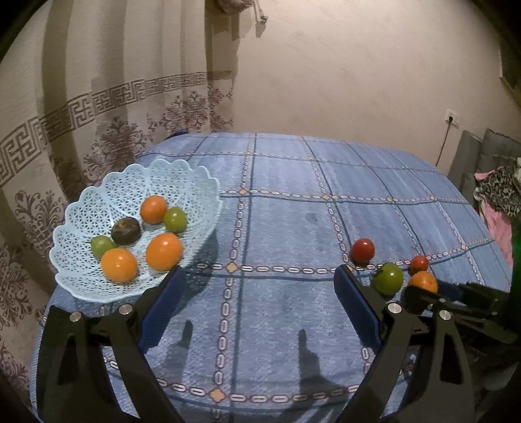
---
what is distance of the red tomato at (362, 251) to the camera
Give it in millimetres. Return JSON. {"estimate_mm": 199}
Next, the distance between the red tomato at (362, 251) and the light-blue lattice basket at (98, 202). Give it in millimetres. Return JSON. {"estimate_mm": 349}
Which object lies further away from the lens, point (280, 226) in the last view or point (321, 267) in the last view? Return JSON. {"estimate": "point (280, 226) in the last view"}
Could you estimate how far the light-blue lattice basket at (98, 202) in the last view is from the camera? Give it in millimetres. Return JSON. {"estimate_mm": 218}
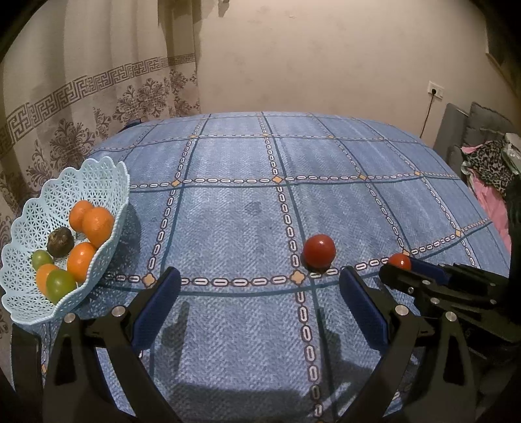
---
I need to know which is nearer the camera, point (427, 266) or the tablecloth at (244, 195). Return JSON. {"estimate": "point (427, 266)"}
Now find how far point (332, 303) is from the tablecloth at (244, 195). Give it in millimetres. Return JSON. {"estimate_mm": 147}
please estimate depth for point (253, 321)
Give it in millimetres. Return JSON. {"estimate_mm": 134}
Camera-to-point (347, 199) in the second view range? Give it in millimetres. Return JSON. {"estimate_mm": 228}
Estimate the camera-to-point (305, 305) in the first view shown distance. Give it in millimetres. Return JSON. {"estimate_mm": 172}
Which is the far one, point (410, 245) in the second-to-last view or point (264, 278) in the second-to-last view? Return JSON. {"estimate": "point (410, 245) in the second-to-last view"}
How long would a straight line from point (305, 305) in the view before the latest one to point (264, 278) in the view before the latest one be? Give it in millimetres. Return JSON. {"estimate_mm": 49}
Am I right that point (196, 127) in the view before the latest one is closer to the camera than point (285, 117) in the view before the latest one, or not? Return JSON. {"estimate": true}
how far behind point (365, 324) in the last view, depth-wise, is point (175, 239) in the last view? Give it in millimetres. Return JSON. {"estimate_mm": 108}
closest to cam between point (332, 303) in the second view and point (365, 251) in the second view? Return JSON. {"estimate": "point (332, 303) in the second view"}
